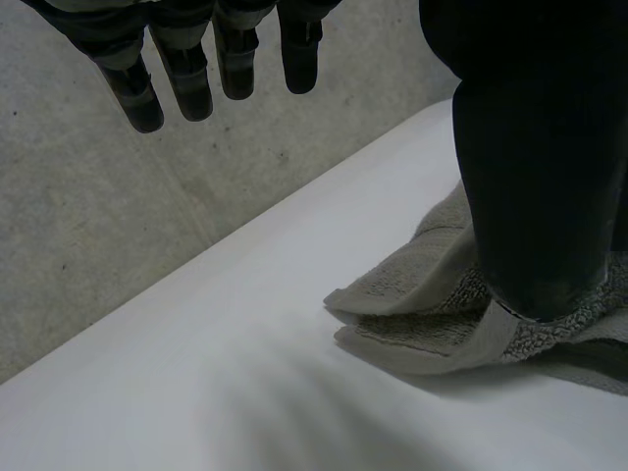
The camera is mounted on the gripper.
Give the depth of point (200, 310) relative to the camera. (in inches) Answer: 18.0
How far is point (234, 416) away from point (247, 252) in inches? Answer: 12.8
Work out how far point (200, 310) is from point (82, 161). (in inches) Answer: 12.9
how far point (146, 250) from point (232, 206)
(in inches) Answer: 6.6
So is point (247, 252) further from the camera than 50 inches, would you say? Return a boolean. Answer: False
